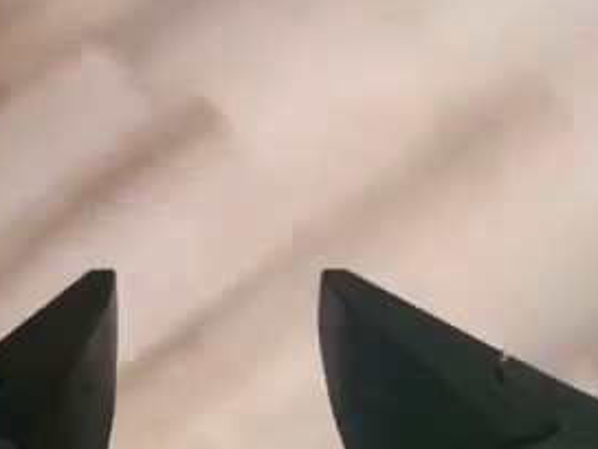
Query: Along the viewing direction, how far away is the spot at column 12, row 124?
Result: ~0.314 m
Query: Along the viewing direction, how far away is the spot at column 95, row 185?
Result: ~0.328 m
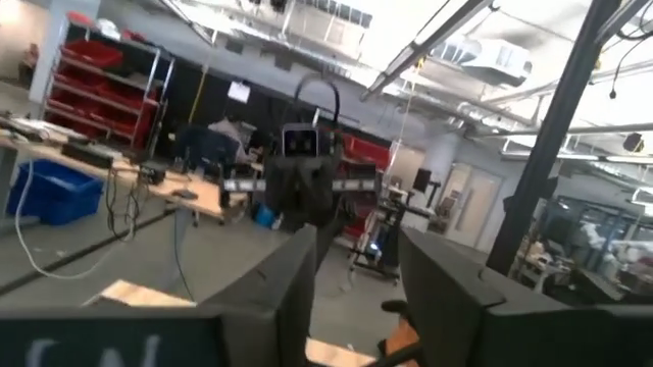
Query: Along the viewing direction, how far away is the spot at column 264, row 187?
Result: ~0.372 m
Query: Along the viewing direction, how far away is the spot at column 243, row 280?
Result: ~0.069 m
